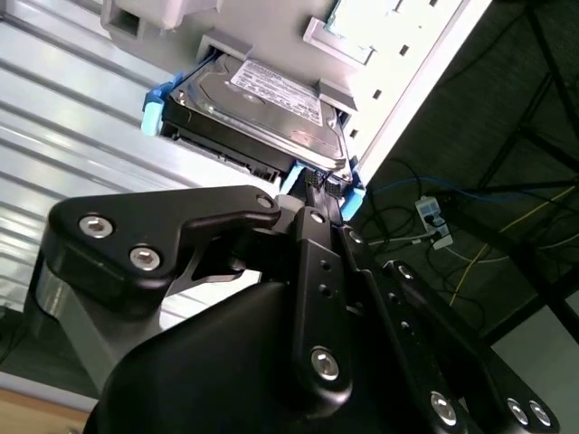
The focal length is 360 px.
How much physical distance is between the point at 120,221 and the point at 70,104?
0.313 m

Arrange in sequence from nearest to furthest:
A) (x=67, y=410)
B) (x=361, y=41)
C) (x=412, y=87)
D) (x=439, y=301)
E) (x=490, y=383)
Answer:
(x=490, y=383) < (x=439, y=301) < (x=361, y=41) < (x=412, y=87) < (x=67, y=410)

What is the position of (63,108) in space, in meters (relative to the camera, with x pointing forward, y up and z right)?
(0.327, 0.099, -0.207)

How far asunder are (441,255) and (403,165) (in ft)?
1.395

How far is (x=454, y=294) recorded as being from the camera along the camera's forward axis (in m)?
1.492

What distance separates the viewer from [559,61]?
100.8cm

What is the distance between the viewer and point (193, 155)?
347 millimetres

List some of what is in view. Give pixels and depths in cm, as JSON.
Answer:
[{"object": "disk", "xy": [271, 100], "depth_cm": 21.3}, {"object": "holder", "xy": [262, 23], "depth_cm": 27.6}]

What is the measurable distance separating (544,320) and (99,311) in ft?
5.654

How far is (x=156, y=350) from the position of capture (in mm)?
60

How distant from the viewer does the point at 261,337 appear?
73 millimetres

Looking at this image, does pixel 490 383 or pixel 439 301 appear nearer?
pixel 490 383

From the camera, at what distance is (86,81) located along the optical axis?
31.3 centimetres

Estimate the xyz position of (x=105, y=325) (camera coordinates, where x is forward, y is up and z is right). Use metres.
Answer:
(0.068, -0.021, -0.035)

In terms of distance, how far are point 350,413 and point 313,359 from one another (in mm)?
12

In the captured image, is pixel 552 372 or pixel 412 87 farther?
pixel 552 372

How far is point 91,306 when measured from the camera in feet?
0.228

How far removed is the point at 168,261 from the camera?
2.95 inches
